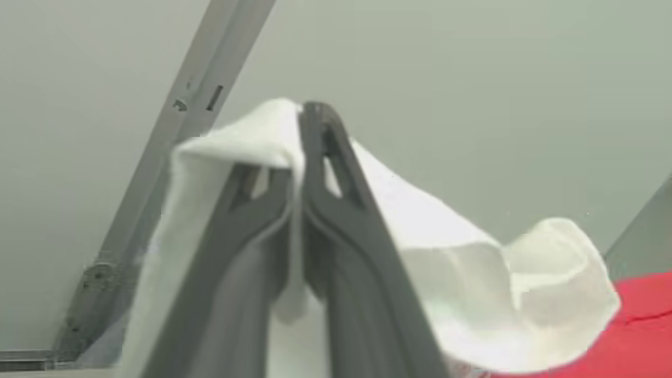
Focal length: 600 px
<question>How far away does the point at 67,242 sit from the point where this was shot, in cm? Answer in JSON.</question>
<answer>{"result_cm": 60.9}</answer>
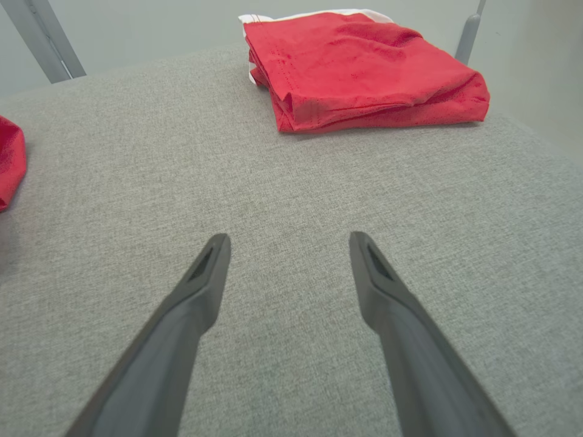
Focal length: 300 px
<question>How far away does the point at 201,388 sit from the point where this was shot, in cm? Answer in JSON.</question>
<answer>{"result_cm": 12.6}</answer>
